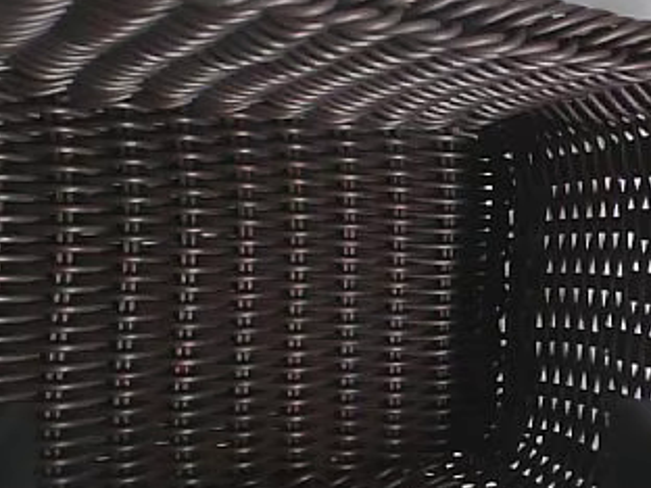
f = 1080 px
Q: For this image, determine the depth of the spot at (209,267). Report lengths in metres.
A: 0.320 metres.
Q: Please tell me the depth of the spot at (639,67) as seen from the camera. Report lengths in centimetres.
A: 28.0 centimetres.
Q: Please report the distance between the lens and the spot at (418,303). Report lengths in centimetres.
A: 36.5 centimetres.
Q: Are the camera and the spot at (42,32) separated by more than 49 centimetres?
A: No.
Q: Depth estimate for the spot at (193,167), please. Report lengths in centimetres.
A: 31.2 centimetres.
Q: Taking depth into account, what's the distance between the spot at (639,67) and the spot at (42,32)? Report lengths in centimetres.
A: 15.0 centimetres.
